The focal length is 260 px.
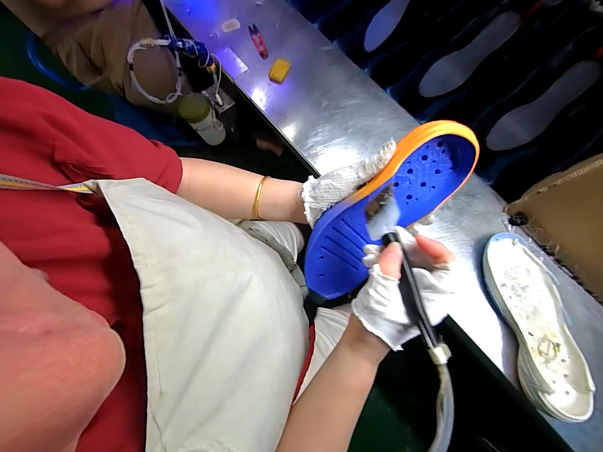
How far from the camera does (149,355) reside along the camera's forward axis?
0.472 ft

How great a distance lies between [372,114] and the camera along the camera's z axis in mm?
574

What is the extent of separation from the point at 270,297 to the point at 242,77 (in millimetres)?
563

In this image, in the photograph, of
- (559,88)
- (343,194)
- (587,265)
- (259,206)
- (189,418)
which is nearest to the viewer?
(189,418)

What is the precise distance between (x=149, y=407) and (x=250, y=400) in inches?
2.99

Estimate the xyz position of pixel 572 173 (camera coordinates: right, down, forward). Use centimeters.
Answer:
(38.3, -7.4, 36.9)

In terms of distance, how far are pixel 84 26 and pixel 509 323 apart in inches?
47.62

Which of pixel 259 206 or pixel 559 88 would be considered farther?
pixel 559 88

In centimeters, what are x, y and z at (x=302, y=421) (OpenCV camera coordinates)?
(0.1, 19.4, 25.9)

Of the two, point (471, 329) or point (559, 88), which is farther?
point (559, 88)

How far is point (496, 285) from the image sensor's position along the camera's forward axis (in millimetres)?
455

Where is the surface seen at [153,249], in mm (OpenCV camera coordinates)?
(-95, 15, 168)

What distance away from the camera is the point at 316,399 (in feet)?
0.85

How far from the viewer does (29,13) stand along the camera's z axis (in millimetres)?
669

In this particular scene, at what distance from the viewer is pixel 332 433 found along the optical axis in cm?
24.9

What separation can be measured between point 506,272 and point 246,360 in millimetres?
482

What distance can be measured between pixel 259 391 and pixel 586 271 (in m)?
0.57

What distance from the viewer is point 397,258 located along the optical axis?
0.744 feet

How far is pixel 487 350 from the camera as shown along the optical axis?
0.45 m

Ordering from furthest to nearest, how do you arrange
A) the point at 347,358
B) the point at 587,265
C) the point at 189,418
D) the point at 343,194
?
1. the point at 587,265
2. the point at 343,194
3. the point at 347,358
4. the point at 189,418

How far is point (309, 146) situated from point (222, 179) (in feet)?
0.89

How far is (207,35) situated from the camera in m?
0.65

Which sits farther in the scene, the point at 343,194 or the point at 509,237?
the point at 509,237
